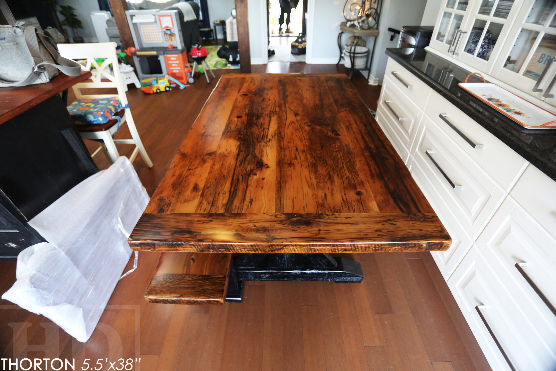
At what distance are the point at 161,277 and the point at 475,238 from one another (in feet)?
4.51

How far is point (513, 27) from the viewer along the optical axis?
1354mm

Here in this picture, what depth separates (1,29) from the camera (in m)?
1.20

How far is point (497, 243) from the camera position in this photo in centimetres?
109

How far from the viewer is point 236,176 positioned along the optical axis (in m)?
1.02

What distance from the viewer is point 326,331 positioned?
1.28 metres

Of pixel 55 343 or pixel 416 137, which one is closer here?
pixel 55 343

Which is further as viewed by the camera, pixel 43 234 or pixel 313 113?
pixel 313 113

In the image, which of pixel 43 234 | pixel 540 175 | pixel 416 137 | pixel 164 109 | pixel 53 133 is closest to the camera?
pixel 540 175

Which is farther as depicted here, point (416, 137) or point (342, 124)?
point (416, 137)

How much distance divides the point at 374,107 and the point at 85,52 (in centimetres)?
296

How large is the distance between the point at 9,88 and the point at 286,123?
1.31m

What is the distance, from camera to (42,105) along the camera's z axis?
4.31 ft

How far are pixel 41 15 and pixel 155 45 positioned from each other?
3.85m

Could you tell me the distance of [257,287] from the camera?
1.47 metres

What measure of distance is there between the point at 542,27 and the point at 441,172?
74 centimetres

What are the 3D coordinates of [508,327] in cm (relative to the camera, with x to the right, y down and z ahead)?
(87, 53, 103)

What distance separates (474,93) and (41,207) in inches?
86.9

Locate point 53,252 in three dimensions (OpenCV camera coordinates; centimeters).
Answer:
(-92, 27, 111)

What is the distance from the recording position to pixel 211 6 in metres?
6.53

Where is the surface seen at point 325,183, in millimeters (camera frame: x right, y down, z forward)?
(172, -6, 982)

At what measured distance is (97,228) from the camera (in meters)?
1.34

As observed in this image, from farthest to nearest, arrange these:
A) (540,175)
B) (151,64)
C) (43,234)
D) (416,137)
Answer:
(151,64), (416,137), (43,234), (540,175)
